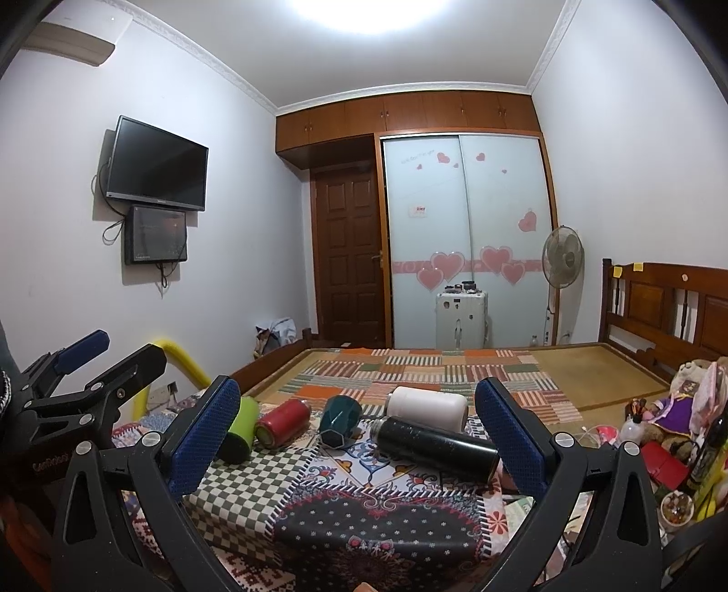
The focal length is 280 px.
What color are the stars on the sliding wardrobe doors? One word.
Hearts

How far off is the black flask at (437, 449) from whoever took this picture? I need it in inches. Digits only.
13.6

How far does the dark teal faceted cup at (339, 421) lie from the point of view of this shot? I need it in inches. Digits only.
17.4

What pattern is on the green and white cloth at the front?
A checkerboard pattern

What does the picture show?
A bedroom with several cups and flasks lying on patterned cloths between gripper jaws, with a bed, a wall-mounted TV, a fan and a wardrobe behind them.

